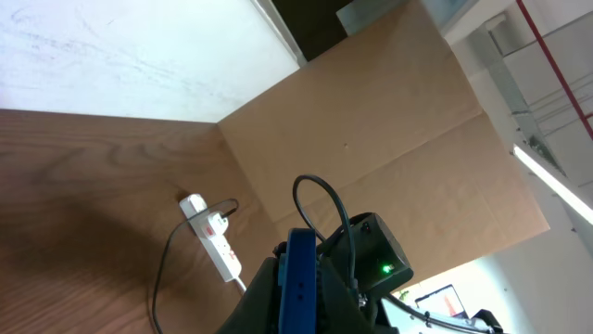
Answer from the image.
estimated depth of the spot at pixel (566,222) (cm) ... 299
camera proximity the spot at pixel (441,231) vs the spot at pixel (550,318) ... spot at pixel (441,231)
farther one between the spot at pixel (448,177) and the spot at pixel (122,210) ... spot at pixel (448,177)
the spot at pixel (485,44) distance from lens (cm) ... 289
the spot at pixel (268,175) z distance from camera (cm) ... 106
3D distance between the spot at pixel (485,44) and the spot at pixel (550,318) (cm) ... 288
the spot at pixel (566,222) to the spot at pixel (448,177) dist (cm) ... 308
